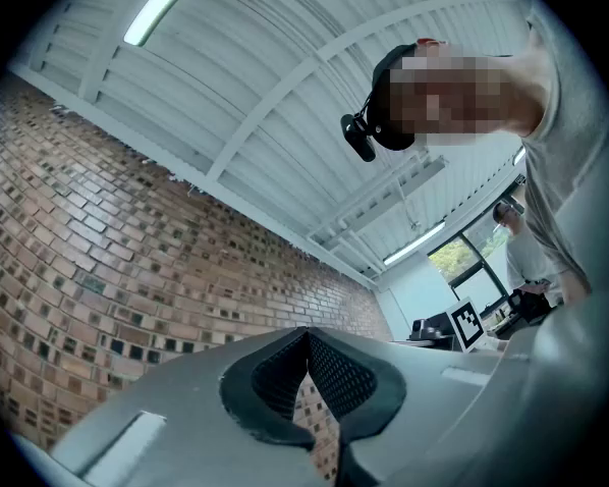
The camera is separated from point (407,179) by 170.5 centimetres.
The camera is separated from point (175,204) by 73.8 centimetres.
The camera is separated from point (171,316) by 45.5 centimetres.
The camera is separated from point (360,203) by 151.0 centimetres.
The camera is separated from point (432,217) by 217.0 centimetres.
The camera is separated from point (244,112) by 98.1 centimetres.
